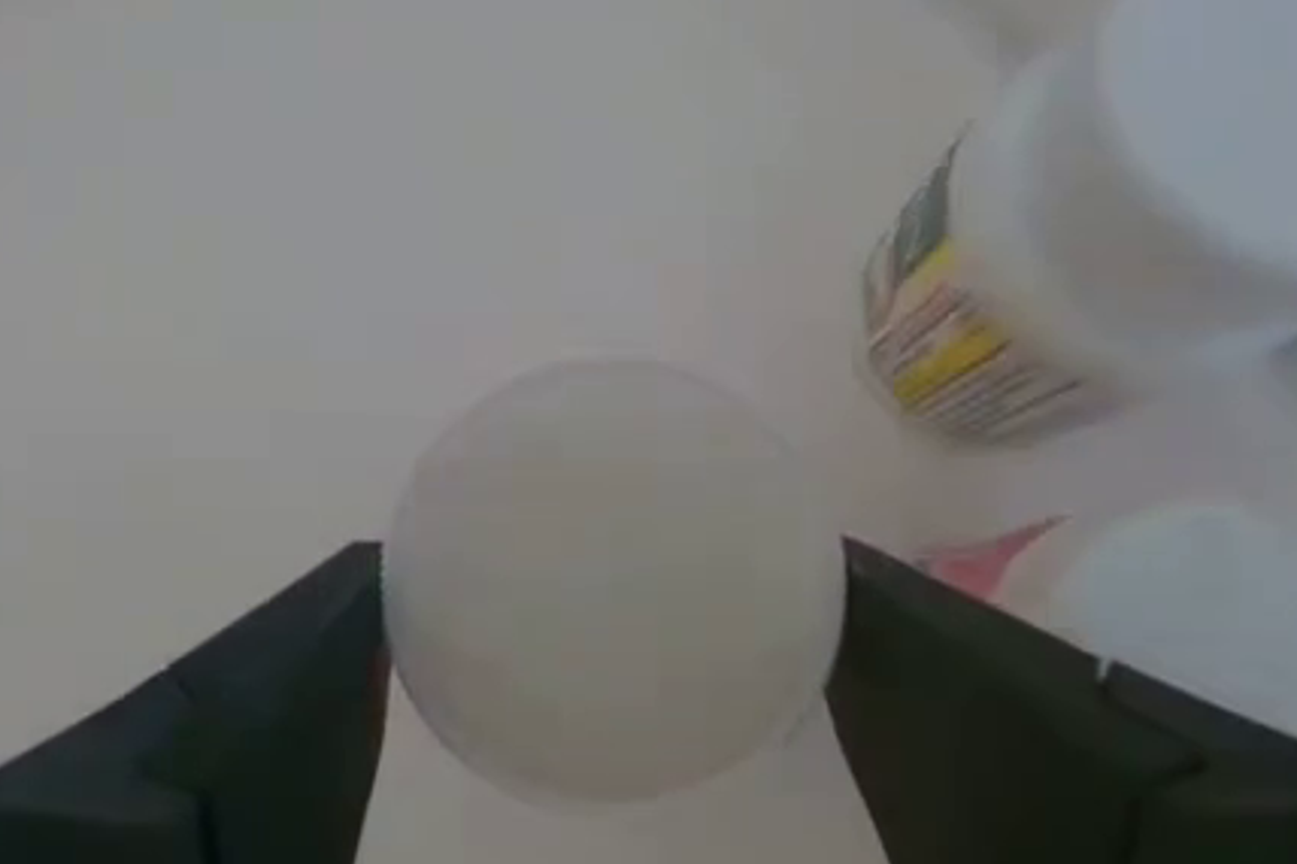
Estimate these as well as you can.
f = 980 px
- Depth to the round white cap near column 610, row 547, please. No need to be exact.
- 9 cm
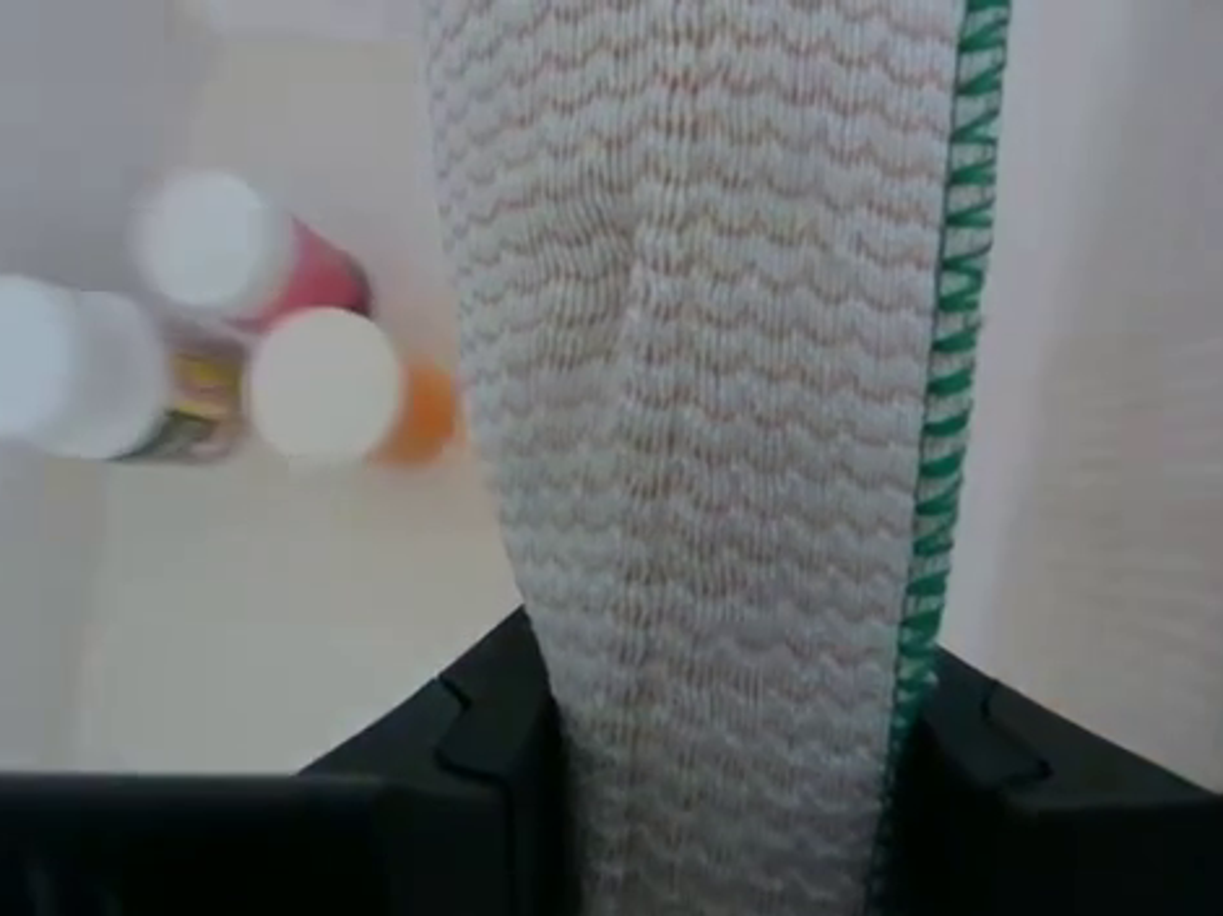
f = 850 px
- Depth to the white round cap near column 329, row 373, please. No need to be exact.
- 25 cm
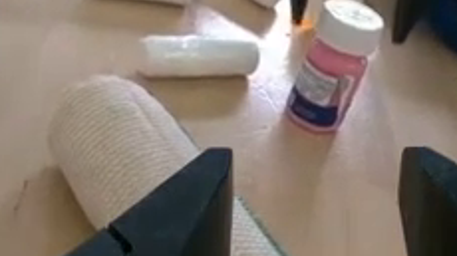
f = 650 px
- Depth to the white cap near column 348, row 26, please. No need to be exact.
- 38 cm
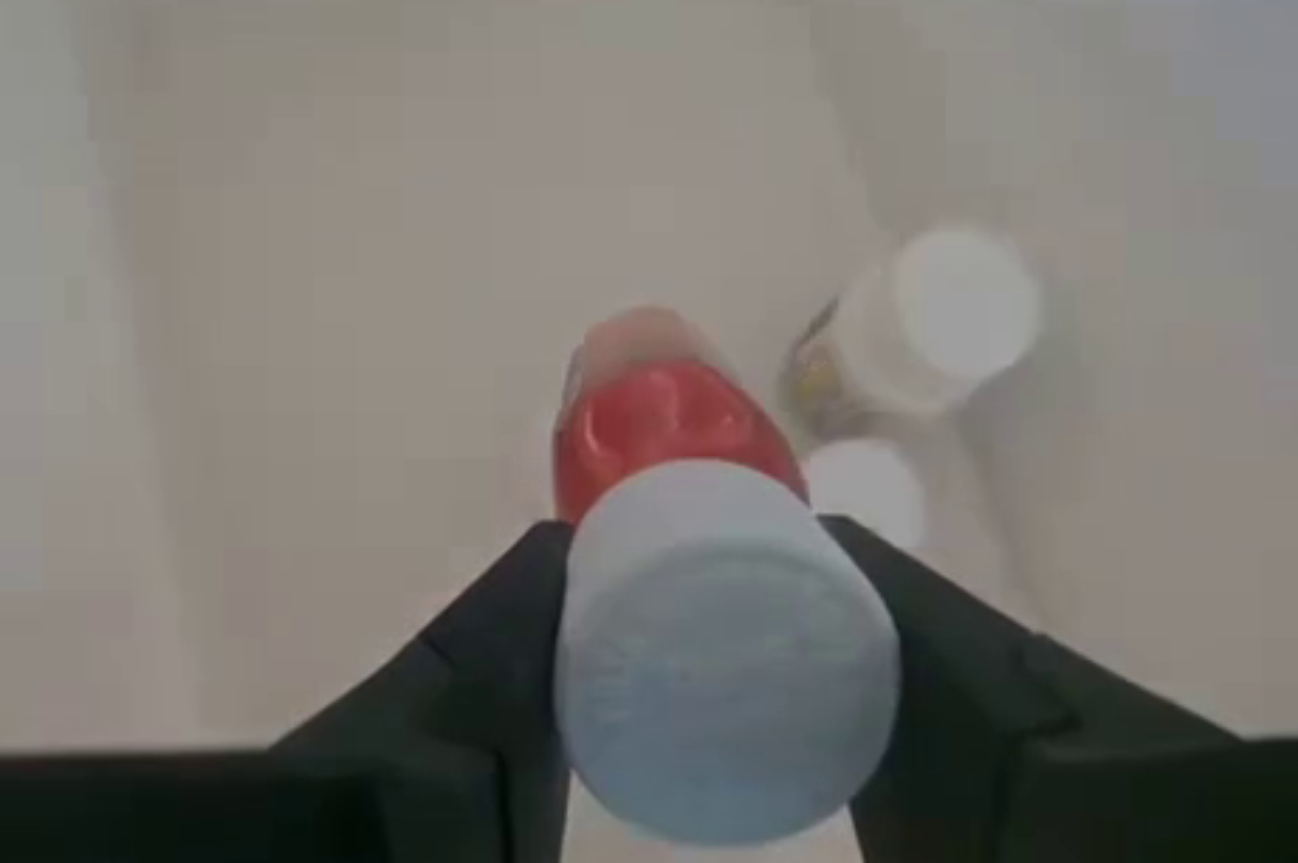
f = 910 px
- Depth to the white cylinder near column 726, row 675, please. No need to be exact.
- 8 cm
